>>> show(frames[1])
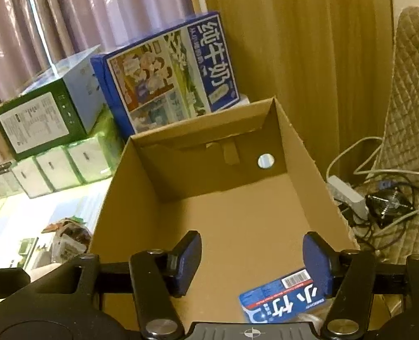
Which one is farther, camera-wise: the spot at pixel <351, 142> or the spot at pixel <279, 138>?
The spot at pixel <351, 142> is farther.

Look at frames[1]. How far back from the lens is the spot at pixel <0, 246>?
52.8 centimeters from the camera.

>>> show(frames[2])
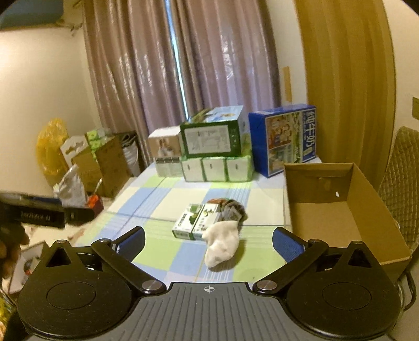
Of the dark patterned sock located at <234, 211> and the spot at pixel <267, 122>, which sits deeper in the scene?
That would be the spot at pixel <267, 122>.

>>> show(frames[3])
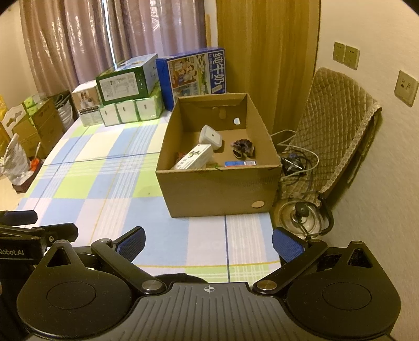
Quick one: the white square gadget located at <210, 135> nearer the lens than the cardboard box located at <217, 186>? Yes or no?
No

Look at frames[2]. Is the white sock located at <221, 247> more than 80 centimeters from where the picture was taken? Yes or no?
No

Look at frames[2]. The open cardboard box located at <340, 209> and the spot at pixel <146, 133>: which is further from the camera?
The spot at pixel <146, 133> lies farther out.

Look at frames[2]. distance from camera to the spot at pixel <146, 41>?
I'd estimate 137.2 centimeters.

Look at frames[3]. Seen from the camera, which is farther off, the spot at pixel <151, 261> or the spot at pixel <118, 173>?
I think the spot at pixel <118, 173>.

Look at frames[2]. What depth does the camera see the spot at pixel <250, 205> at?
Depth: 57.5 centimeters.

